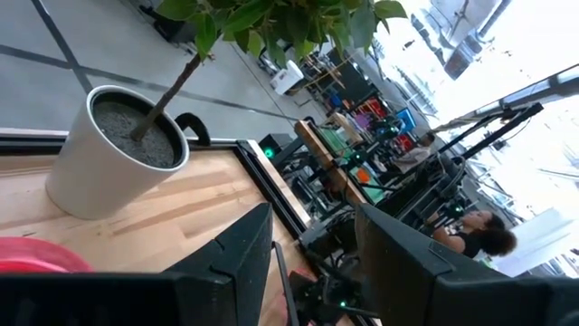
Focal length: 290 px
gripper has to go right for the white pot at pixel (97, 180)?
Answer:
nope
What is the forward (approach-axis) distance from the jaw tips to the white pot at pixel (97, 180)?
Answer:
Looks like 0.21 m.
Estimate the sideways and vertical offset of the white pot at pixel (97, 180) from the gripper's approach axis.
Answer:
Shift 0.23 m to the left and 0.07 m down.
